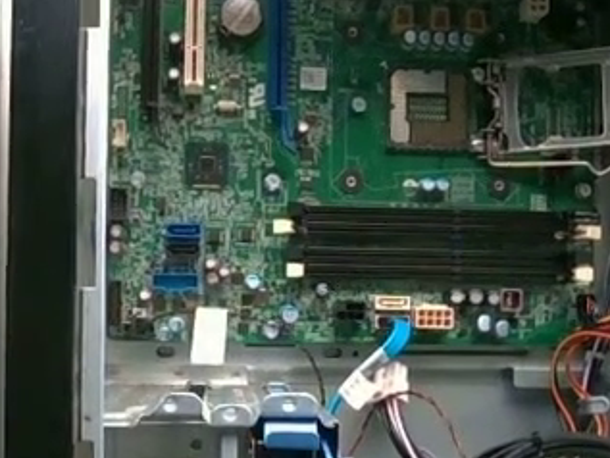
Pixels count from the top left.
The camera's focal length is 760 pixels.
the surface at 376,395–the surface at 547,272 distance ... 10 centimetres
the surface at 551,199 depth from viewpoint ... 39 centimetres
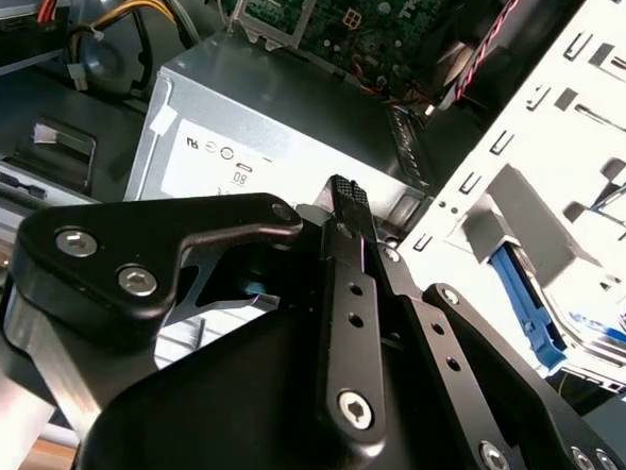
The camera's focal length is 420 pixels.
the surface at 457,254–the surface at 83,419 distance ... 40 centimetres
the surface at 504,66 depth from viewpoint ... 18 centimetres
